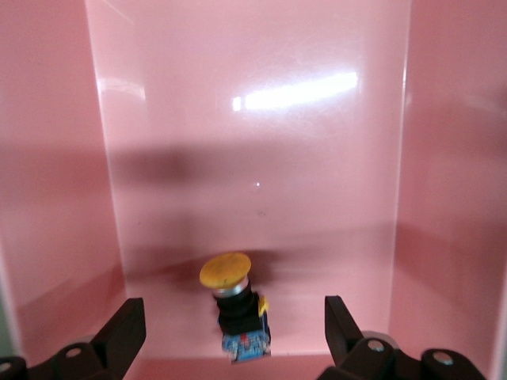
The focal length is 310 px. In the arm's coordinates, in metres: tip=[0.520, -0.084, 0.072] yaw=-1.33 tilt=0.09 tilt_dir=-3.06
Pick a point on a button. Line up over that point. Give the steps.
Button: pixel (234, 313)
Where the gripper would land: (241, 248)
Offset right in the picture ≈ -0.005 m
Offset up in the picture ≈ -0.038 m
Picture right, in the arm's axes = (cos(yaw), sin(yaw)) = (cos(-1.33), sin(-1.33)) = (0.238, -0.971)
Picture up, in the arm's axes = (-sin(yaw), cos(yaw)) = (0.971, 0.238)
Move = offset right × picture right + offset up × picture up = -0.005 × (0.238, -0.971) + (-0.038) × (0.971, 0.238) = (-0.038, -0.004) m
Target = tip + move = (0.520, -0.084) + (-0.038, -0.004) = (0.482, -0.088) m
Length of the move = √((-0.038)² + (-0.004)²) = 0.038 m
Lined up before the move (within 0.02 m)? 0.038 ≥ 0.02, so no
